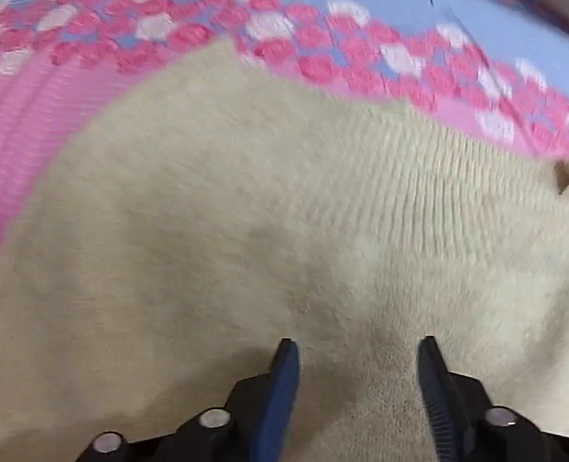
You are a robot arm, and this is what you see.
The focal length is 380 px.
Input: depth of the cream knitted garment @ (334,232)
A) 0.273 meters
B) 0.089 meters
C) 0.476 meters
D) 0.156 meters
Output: D
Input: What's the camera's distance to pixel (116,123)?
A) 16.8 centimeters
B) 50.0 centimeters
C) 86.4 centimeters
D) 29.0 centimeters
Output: A
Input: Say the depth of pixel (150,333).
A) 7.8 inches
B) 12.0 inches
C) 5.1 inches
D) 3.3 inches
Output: C
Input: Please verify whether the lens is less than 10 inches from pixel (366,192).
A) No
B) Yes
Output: B
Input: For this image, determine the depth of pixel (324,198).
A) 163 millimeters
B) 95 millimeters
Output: A
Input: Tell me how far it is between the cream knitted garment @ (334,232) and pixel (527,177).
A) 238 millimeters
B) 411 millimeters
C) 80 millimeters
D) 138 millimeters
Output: D
